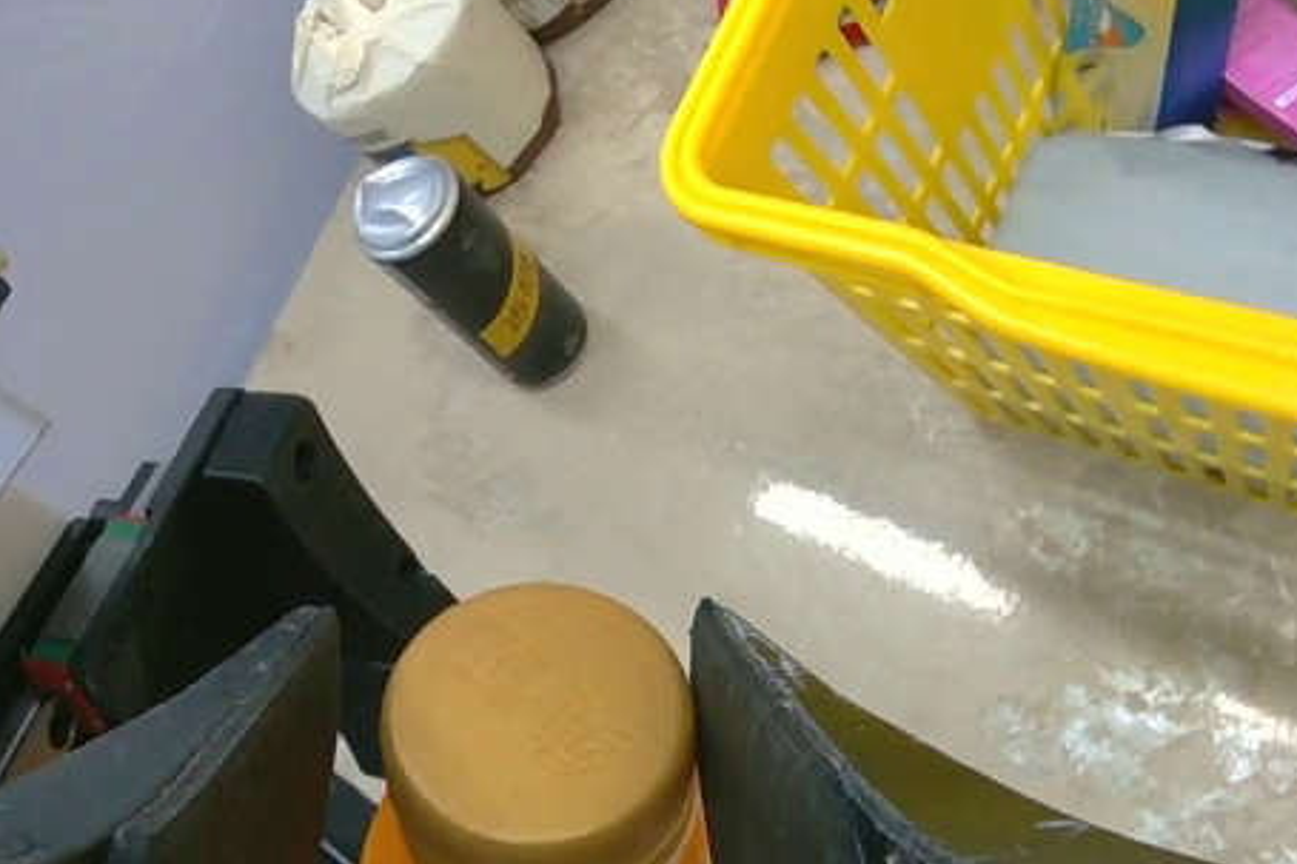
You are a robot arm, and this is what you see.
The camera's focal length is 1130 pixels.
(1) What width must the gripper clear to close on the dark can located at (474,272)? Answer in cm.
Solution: 5.1 cm
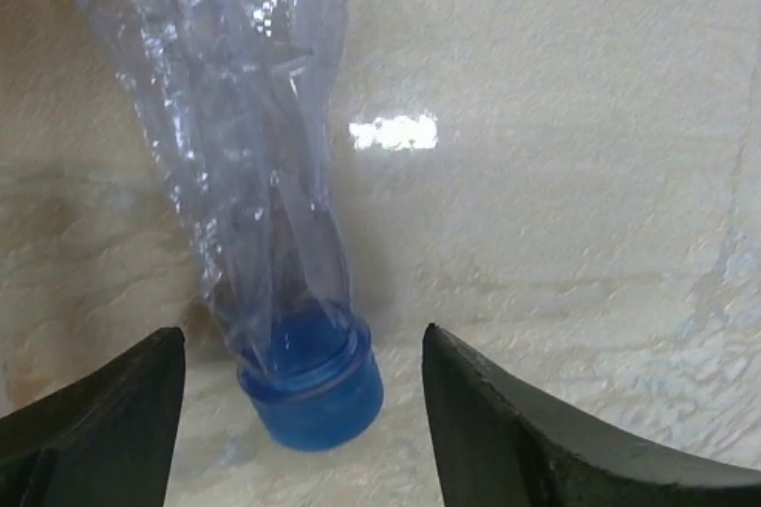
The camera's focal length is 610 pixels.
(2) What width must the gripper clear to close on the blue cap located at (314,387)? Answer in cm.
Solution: 3.1 cm
